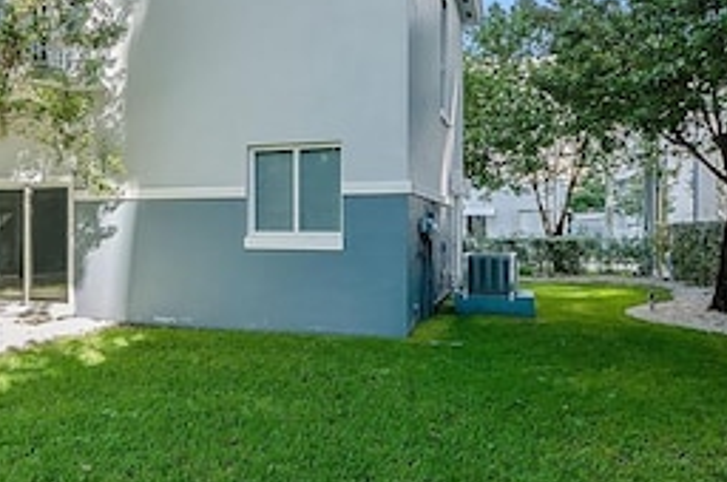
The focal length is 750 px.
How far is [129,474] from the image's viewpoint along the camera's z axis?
458cm

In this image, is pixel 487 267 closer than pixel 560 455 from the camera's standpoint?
No

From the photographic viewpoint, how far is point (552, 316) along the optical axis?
12.9m

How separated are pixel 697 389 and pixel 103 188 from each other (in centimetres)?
720

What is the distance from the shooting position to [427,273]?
38.4 feet

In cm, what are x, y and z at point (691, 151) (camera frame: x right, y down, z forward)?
(512, -156, 1343)

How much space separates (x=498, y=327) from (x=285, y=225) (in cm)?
333

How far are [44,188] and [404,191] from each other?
5.41 m

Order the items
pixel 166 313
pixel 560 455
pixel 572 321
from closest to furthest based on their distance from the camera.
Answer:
pixel 560 455
pixel 166 313
pixel 572 321

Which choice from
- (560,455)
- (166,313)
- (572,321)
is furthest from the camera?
(572,321)

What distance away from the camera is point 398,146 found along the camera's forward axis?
30.9 ft

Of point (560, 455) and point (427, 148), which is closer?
point (560, 455)

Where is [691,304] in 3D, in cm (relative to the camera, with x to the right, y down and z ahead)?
(567, 102, 1527)

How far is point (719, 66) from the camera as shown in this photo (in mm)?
10973

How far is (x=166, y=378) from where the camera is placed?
704 centimetres

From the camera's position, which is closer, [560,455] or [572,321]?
[560,455]

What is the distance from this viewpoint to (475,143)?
25046 millimetres

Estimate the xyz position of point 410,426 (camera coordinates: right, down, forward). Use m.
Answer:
(0.27, 1.34, 5.94)

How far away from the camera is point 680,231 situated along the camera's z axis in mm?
21323

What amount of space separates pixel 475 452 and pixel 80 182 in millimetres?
7147

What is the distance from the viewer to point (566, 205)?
2830cm

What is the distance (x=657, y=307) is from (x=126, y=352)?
10.0m

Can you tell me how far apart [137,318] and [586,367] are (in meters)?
5.70
